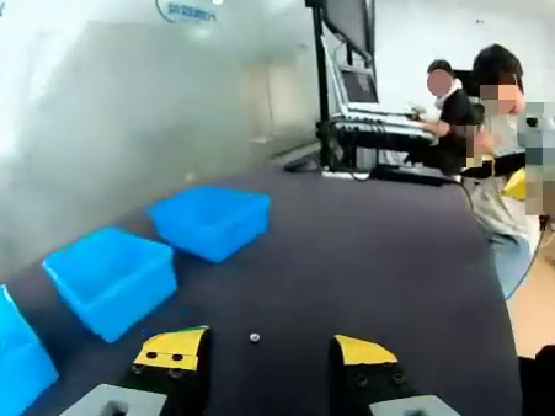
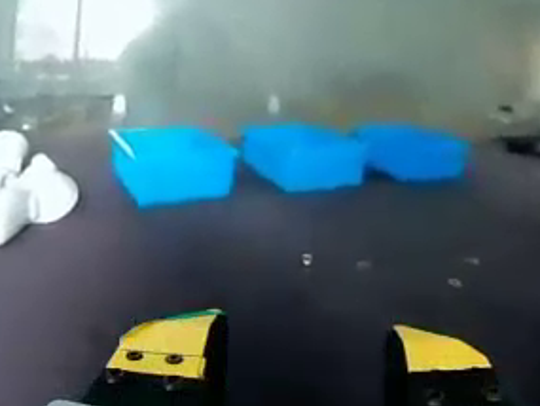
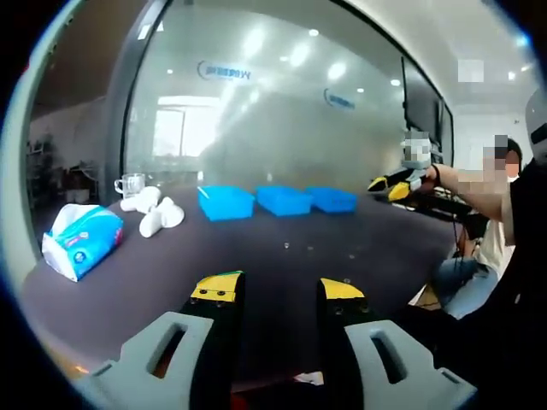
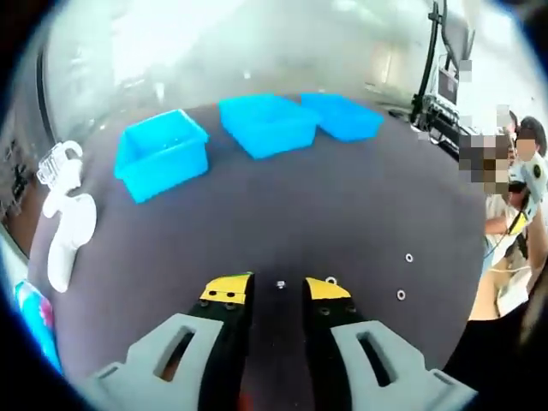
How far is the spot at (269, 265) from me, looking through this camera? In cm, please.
Close to 14.8 cm.
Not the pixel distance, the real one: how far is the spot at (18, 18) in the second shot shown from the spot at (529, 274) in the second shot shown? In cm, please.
approx 83.5 cm
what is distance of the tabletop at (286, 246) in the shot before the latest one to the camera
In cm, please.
Estimated at 30.5 cm.
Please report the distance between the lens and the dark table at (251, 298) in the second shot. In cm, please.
I'd estimate 25.5 cm.
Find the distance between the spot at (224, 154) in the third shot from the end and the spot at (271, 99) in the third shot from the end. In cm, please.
Somewhere around 40.7 cm.
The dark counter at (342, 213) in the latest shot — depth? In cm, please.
It's about 19.4 cm away.
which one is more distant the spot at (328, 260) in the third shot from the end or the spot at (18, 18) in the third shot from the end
That would be the spot at (18, 18) in the third shot from the end.
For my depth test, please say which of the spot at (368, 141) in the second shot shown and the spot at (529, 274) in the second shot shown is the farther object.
Probably the spot at (368, 141) in the second shot shown.
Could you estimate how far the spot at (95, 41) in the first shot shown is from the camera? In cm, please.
I'd estimate 38.0 cm.
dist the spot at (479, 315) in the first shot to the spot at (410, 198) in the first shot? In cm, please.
Around 33.5 cm, point to point.
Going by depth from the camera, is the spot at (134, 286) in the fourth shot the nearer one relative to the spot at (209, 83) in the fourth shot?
Yep
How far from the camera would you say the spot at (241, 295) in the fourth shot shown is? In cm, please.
That's 8.2 cm.
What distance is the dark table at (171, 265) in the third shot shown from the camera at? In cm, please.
20.4 cm from the camera.
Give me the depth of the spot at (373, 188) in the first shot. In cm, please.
Approximately 55.5 cm.
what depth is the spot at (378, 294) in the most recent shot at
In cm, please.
The camera is 12.8 cm from the spot at (378, 294) in the most recent shot.
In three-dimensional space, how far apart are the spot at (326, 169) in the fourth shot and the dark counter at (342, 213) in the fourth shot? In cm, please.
~8.2 cm
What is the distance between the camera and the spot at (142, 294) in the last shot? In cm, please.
The camera is 11.0 cm from the spot at (142, 294) in the last shot.
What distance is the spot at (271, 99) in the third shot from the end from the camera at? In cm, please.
Estimated at 79.7 cm.
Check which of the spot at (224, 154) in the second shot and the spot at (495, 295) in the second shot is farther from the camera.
The farther one is the spot at (224, 154) in the second shot.
